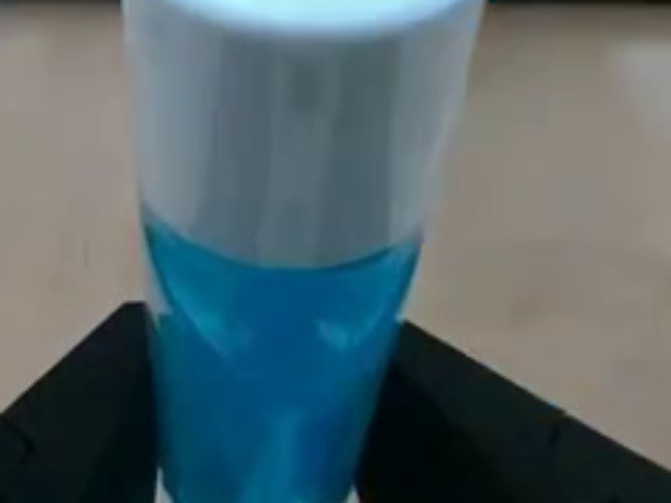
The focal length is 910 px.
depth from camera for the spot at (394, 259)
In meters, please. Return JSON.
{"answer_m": 0.06}
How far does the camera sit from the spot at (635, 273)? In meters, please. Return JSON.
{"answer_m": 0.36}
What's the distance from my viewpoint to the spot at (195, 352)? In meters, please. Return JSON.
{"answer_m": 0.07}
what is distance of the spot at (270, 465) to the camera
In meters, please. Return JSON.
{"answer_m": 0.08}
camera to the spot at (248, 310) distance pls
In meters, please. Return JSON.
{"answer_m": 0.07}
